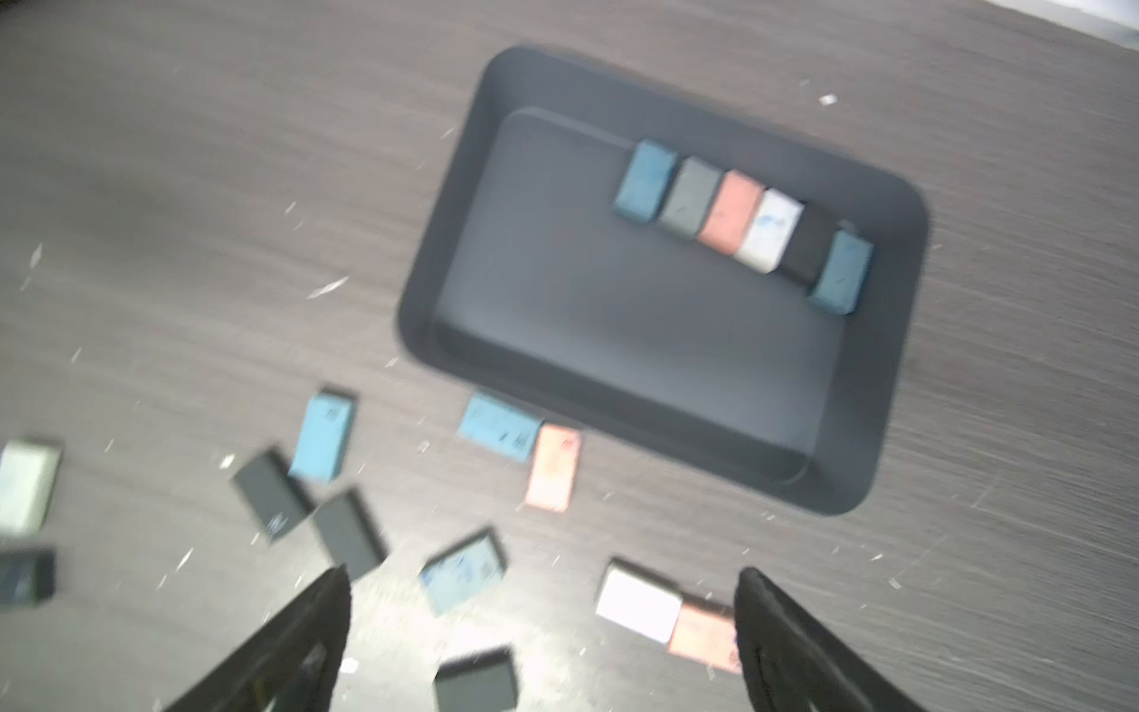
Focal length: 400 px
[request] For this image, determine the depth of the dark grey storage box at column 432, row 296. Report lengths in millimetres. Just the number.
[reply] 250
